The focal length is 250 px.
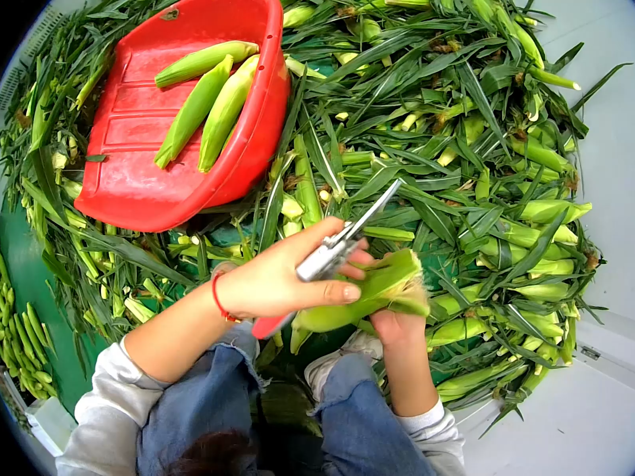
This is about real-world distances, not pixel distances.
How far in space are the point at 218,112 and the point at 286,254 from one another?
1.051 ft

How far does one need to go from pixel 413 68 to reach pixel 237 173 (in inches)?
13.85

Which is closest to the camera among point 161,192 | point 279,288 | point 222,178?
point 279,288

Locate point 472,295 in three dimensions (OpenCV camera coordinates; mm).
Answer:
(388, 147, 515)

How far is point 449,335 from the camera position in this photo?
0.505m

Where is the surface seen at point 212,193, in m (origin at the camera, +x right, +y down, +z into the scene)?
(-0.123, -0.051, 0.264)

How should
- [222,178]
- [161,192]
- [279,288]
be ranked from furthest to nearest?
[161,192] → [222,178] → [279,288]

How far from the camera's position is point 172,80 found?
1.213 ft

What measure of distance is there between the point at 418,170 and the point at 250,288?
0.392 metres

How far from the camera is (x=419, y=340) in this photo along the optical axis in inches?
10.58

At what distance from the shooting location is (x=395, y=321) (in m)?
0.279

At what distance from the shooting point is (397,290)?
0.879 ft

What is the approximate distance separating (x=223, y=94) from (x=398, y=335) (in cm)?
46.1

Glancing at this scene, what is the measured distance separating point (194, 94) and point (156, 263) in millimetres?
338

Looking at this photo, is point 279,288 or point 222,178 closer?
point 279,288

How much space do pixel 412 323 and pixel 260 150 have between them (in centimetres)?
33.6

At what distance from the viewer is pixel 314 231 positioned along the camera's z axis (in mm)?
215

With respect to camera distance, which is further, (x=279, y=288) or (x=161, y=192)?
(x=161, y=192)

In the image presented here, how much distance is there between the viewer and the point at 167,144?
14.48 inches

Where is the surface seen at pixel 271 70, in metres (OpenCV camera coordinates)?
(-0.061, -0.202, 0.244)

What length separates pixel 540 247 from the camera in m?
0.393

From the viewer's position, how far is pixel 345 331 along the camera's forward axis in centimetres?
58.7
